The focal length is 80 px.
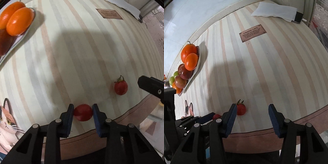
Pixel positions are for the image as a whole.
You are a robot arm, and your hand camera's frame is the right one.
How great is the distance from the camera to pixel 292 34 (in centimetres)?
14.9

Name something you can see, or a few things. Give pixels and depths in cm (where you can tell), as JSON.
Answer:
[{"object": "phone", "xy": [298, 17]}, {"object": "brown label", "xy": [252, 33], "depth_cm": 19.3}]

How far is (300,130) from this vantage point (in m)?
0.05

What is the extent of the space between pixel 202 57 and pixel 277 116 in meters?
0.32

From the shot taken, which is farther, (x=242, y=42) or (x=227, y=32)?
(x=227, y=32)

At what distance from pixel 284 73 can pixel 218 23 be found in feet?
1.21

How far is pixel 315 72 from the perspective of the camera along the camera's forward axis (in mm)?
120

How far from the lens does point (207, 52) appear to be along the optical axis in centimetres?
25.9

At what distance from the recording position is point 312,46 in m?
0.12

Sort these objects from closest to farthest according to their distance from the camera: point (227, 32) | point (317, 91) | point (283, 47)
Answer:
point (317, 91)
point (283, 47)
point (227, 32)

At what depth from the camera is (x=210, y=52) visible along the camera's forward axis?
25.0 centimetres

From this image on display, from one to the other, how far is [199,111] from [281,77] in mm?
290

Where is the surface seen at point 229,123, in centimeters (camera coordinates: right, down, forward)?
(-1.9, 4.3, 7.3)

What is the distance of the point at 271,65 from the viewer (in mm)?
161

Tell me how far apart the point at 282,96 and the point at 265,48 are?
11.7 centimetres

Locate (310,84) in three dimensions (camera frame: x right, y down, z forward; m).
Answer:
(0.134, 0.004, 0.122)

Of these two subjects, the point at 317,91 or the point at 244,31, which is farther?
the point at 244,31

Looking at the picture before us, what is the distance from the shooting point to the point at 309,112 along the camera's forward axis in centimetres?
11.4
